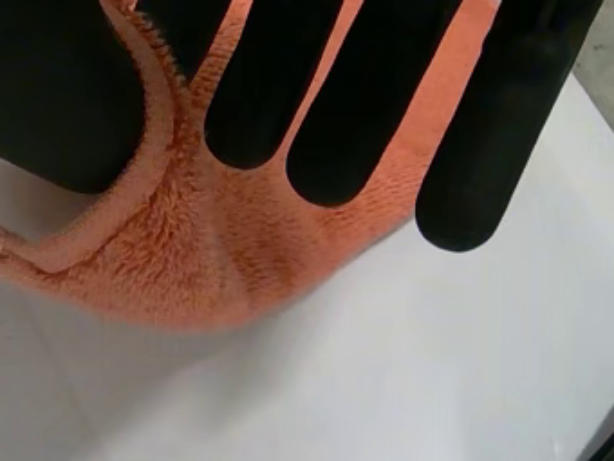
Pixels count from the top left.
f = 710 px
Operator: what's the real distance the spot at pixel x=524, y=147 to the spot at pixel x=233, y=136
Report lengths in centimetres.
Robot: 5.2
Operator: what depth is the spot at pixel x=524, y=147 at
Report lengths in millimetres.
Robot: 122
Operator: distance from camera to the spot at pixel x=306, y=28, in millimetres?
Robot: 131
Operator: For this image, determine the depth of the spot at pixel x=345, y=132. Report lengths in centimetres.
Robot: 13.1
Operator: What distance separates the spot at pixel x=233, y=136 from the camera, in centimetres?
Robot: 13.5
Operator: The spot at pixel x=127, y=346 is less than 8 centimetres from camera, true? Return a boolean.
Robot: false
